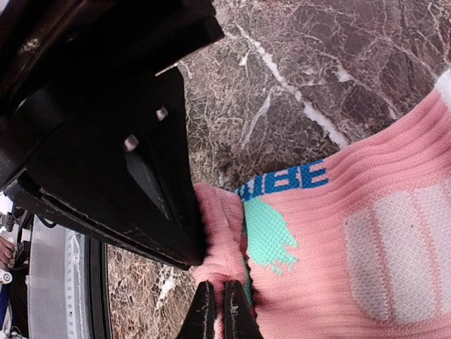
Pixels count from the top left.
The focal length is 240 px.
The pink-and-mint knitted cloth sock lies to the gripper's right.
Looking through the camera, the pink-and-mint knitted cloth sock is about 3 in away.
